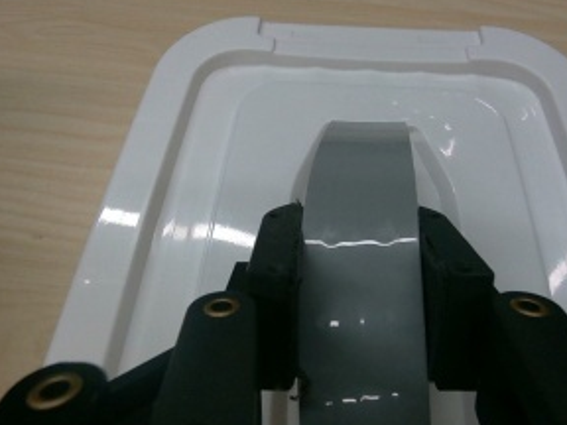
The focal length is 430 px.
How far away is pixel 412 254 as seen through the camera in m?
0.086

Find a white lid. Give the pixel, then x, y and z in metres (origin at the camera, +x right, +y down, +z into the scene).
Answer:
(195, 172), at (-0.039, -0.018, 0.194)

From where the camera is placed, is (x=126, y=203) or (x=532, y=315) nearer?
(x=532, y=315)

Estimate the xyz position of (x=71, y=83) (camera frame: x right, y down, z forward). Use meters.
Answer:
(-0.118, -0.072, 0.247)

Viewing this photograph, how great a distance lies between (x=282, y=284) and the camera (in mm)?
74

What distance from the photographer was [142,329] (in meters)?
0.161

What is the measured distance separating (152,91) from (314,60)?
0.080 meters

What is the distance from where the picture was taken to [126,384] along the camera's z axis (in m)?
0.065

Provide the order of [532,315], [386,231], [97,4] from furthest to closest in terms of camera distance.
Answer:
[97,4] > [386,231] > [532,315]

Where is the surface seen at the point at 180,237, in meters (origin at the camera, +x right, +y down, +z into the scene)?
(-0.042, 0.010, 0.180)

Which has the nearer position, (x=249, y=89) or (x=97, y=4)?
(x=249, y=89)

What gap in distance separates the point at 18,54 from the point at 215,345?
274mm

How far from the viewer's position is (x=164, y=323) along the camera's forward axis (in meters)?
0.163

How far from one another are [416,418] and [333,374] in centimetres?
1.6

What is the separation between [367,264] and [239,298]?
0.093 feet

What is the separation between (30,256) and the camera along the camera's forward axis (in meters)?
0.196

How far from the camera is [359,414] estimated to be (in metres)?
0.076

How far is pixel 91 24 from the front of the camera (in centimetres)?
27.1
